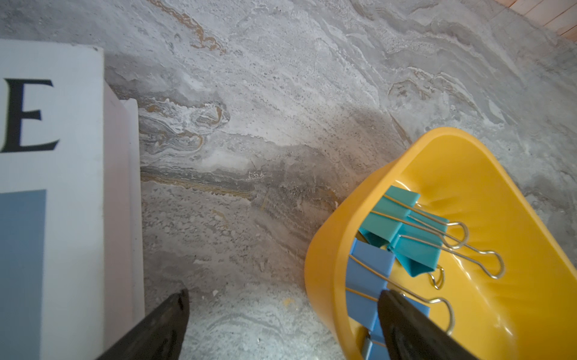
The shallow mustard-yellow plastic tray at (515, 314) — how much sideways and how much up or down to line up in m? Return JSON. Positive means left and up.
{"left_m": -0.203, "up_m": -0.089}

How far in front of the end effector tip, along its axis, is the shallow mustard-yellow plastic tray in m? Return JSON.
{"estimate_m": 0.046}

